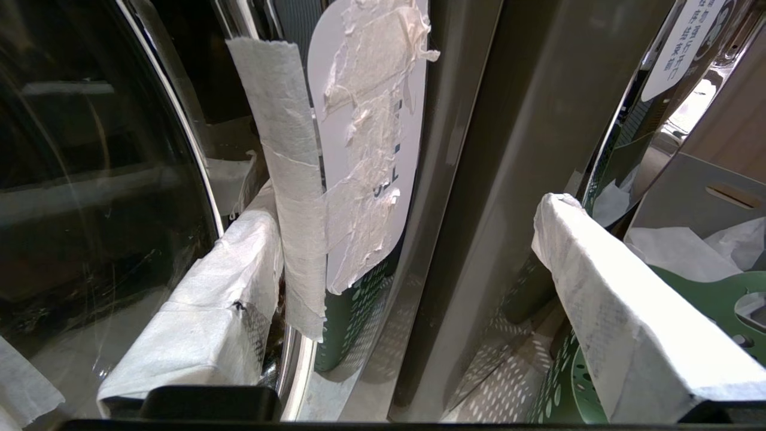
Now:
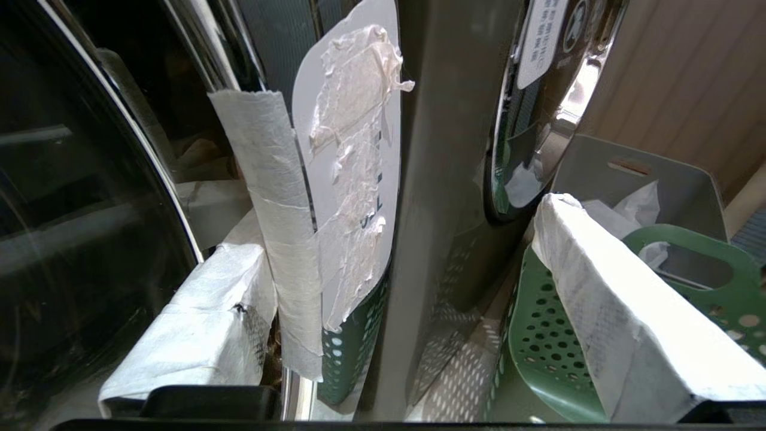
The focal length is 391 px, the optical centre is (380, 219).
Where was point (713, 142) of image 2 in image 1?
out of view
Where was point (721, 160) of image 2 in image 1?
out of view
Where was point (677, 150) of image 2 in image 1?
out of view
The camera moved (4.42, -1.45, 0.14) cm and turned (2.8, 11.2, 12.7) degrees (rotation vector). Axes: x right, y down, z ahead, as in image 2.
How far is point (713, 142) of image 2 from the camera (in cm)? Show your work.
Match in image 1: out of view, so can't triangulate
Depth by eye ~ 65.7 cm
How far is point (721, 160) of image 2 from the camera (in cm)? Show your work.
Match in image 1: out of view, so can't triangulate
Depth by eye ~ 67.0 cm
